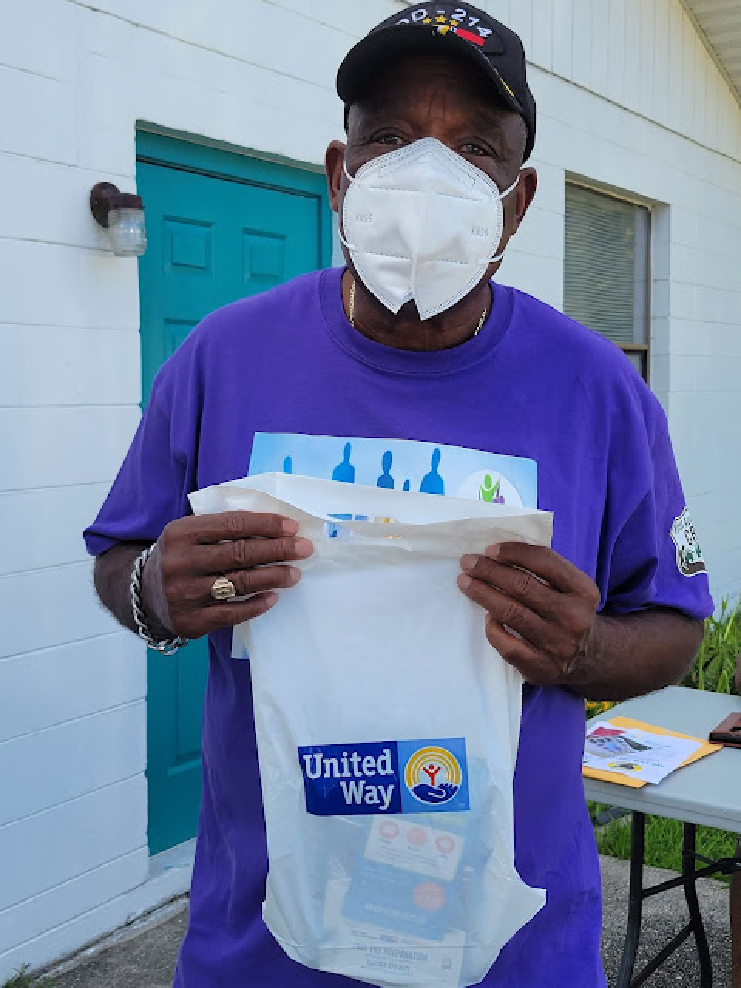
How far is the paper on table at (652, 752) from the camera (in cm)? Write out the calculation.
Edge pixels: (588, 726), (717, 752)
Physical span ≈ 31.9 cm
Span in pixels = √((717 - 588)² + (752 - 726)²) = 132 px
Focal length ≈ 1110 px
Depth = focal length · physical span / span in pixels = 1110 · 31.9 / 132 = 268.2 cm
